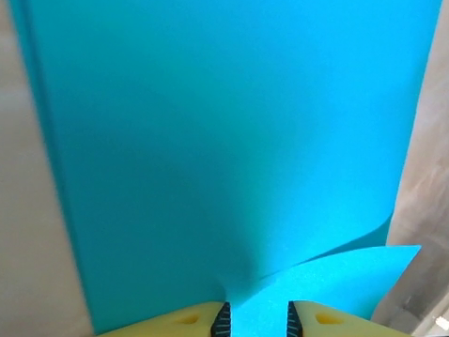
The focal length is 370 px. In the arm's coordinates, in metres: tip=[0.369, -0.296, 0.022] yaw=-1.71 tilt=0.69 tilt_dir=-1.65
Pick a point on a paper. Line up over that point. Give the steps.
Paper: pixel (231, 123)
Going straight down, the gripper lands at: (243, 305)
Gap right in the image ≈ -0.003 m
Gap up in the image ≈ 0.050 m
Image right, in the arm's axes = (cos(yaw), sin(yaw)) = (cos(-1.71), sin(-1.71)) = (-0.139, -0.990)
Image up, in the arm's axes = (-sin(yaw), cos(yaw)) = (0.990, -0.139)
Move = gap right * image right + gap up * image up = -0.003 * (-0.139, -0.990) + 0.050 * (0.990, -0.139) = (0.050, -0.004) m
Target = tip + move = (0.369, -0.296) + (0.050, -0.004) = (0.419, -0.300) m
Length of the move = sqrt(0.050^2 + (-0.004)^2) = 0.050 m
Lined up before moving (within 0.02 m)? 0.050 >= 0.02, so no
